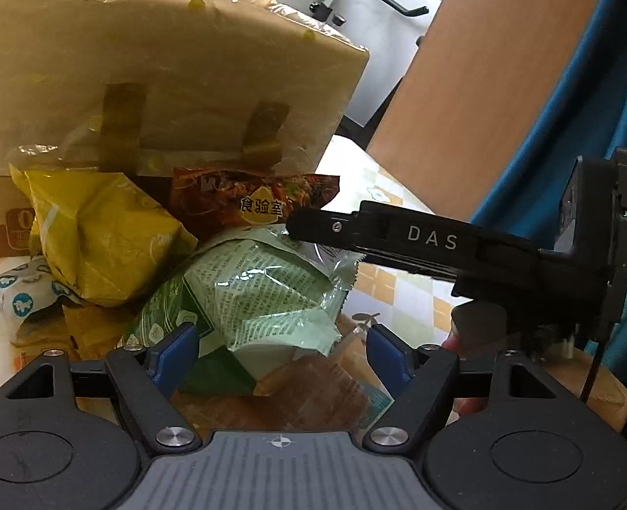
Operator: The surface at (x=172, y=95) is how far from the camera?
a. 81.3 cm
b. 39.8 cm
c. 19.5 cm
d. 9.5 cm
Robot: c.
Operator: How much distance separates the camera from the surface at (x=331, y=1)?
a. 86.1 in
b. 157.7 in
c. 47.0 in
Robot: c.
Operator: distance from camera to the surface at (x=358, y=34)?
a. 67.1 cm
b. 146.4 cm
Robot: b.
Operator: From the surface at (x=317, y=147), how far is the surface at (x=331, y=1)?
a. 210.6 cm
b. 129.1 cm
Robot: b.
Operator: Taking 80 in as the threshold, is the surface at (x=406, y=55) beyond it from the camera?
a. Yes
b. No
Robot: b.
